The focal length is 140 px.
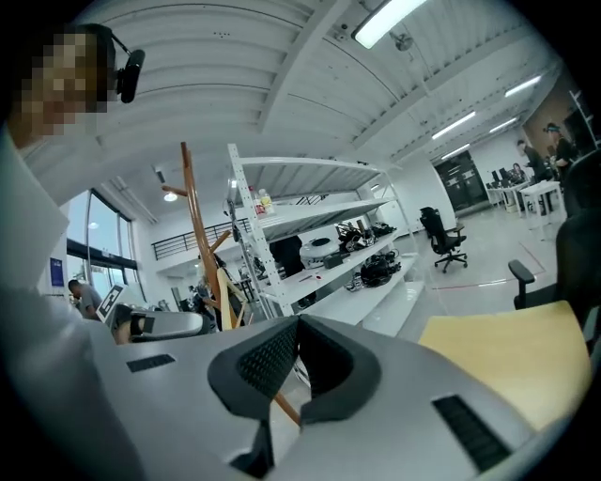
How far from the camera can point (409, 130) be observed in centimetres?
204.7

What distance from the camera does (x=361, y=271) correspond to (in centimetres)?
143.9

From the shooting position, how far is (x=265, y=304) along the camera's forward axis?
1148 millimetres

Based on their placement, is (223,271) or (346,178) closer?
(223,271)

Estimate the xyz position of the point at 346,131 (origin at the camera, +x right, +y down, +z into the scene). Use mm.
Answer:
(770, -1908, 1972)

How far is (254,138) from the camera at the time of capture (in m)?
1.604

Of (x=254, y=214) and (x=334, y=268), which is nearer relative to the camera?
(x=254, y=214)

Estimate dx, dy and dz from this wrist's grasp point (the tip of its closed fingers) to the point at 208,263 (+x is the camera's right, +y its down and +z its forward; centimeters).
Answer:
(-25.5, 0.3, 25.4)

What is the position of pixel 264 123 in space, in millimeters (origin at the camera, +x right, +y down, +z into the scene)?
(-418, -1360, 1297)

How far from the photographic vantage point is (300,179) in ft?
4.065

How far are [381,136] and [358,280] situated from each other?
9.360ft

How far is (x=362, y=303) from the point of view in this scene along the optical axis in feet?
3.449

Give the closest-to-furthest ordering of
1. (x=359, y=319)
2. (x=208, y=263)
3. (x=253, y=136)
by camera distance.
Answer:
(x=208, y=263) < (x=359, y=319) < (x=253, y=136)

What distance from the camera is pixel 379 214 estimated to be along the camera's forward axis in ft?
6.595

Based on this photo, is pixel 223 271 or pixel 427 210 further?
pixel 427 210

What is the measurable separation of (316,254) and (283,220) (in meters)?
0.545

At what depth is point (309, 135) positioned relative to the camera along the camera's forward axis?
189.0cm

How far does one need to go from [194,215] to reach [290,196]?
4.134 ft

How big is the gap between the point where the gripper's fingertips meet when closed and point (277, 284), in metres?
0.603

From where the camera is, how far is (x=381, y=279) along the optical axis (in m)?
1.247

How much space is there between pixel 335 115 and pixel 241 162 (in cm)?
180.6

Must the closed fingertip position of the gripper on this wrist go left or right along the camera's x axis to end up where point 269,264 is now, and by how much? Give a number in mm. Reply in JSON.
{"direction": "left", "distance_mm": 148}

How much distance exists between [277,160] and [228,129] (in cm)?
114.2

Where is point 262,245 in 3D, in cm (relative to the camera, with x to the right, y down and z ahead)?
(-19.3, 0.9, 68.9)

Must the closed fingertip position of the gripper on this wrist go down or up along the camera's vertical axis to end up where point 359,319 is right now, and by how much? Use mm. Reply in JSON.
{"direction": "down", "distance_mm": 469}

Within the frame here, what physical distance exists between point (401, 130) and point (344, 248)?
289.7cm

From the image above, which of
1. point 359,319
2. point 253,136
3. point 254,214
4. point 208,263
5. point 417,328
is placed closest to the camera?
point 208,263
